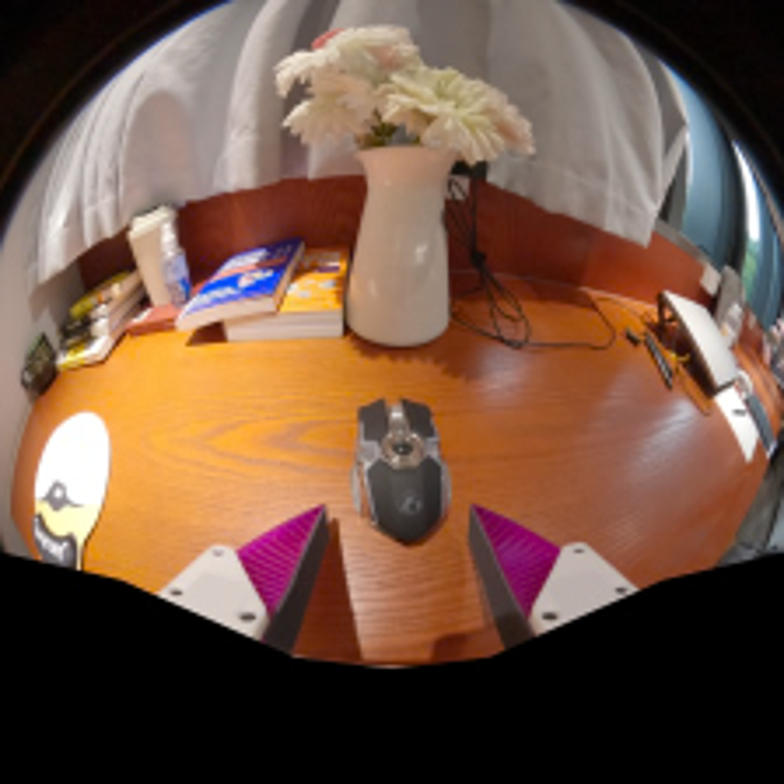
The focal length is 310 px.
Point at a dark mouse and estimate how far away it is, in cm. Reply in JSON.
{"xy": [400, 474], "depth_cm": 19.4}
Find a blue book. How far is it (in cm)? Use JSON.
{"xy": [253, 281], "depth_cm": 34.3}
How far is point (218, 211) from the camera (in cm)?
39.3
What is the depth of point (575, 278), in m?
0.534
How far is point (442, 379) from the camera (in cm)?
31.5
